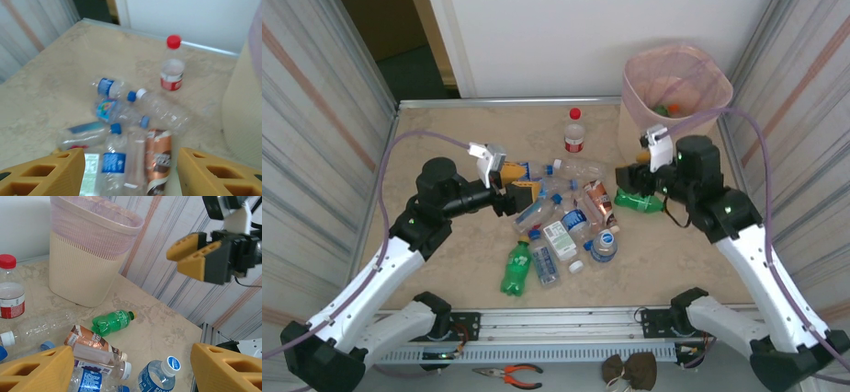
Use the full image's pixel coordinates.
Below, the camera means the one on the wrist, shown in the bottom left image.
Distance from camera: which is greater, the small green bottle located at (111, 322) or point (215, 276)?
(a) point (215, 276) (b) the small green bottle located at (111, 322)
(b) the small green bottle located at (111, 322)
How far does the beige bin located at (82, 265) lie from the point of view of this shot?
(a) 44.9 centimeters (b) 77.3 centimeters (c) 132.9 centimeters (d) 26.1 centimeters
(a) 44.9 centimeters
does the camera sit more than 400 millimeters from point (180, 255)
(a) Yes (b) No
(b) No
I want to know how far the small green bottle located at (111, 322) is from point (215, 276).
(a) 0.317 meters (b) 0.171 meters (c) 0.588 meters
(a) 0.317 meters
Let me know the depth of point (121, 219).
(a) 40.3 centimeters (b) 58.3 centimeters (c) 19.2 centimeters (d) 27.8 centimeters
(b) 58.3 centimeters
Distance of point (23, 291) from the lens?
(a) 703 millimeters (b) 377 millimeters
(b) 377 millimeters
